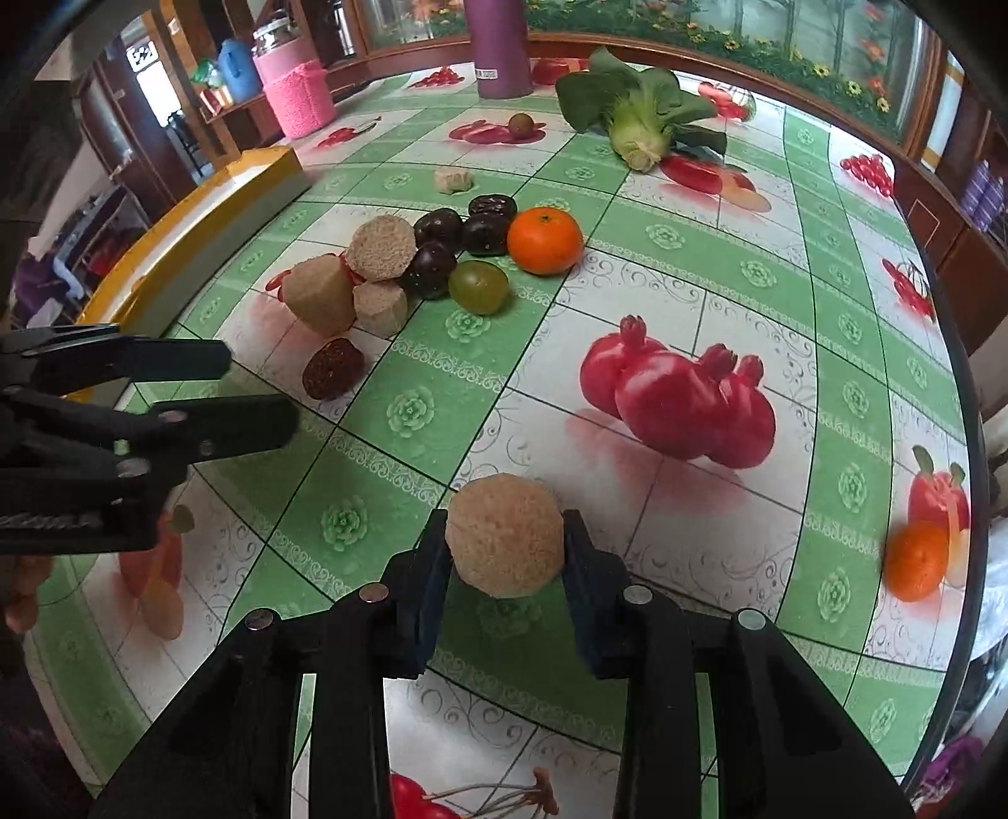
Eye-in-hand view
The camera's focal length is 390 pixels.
Would the green fruit located at (481, 288) go between two walls 6.1 centimetres apart?
A) No B) Yes
Answer: B
The green fruit located at (481, 288) — depth?
A) 16 centimetres B) 10 centimetres
Answer: A
